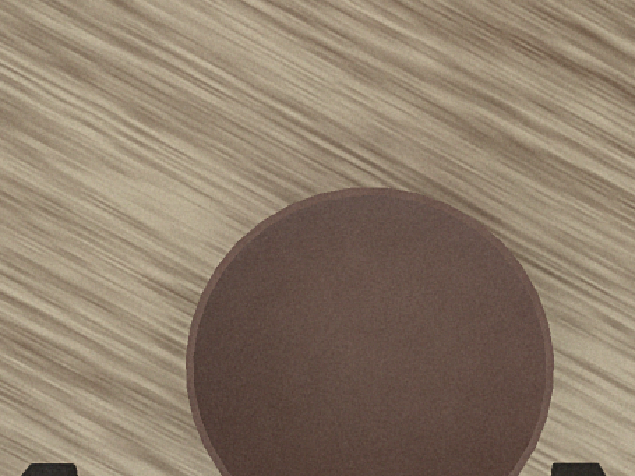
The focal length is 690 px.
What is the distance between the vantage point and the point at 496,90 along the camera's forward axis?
0.946 ft

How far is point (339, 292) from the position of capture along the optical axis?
0.975ft

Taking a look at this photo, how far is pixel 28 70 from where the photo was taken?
0.30 metres

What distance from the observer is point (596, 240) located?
0.29 metres

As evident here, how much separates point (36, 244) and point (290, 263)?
0.373ft

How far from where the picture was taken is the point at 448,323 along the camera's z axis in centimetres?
29.4

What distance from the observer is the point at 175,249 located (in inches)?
11.99

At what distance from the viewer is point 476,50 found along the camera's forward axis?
0.943ft

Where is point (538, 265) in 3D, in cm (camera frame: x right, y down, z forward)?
(9.6, 1.2, 29.4)

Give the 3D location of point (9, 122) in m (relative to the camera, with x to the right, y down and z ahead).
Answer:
(-0.132, -0.050, 0.304)

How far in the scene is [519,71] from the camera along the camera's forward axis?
287 millimetres
